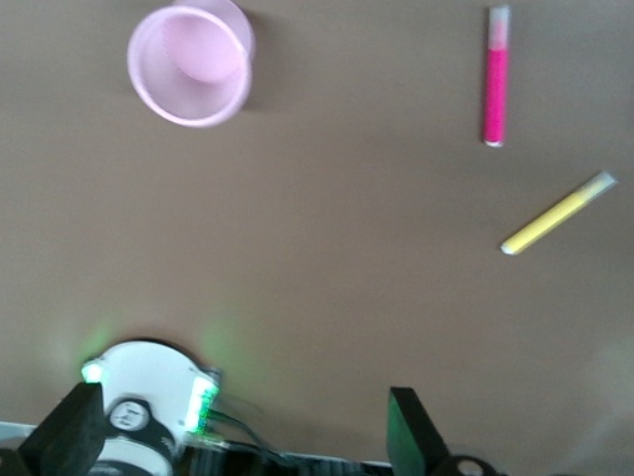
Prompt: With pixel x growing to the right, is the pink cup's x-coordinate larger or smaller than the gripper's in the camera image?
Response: Smaller

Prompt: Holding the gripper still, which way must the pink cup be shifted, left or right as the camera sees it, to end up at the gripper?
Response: Right

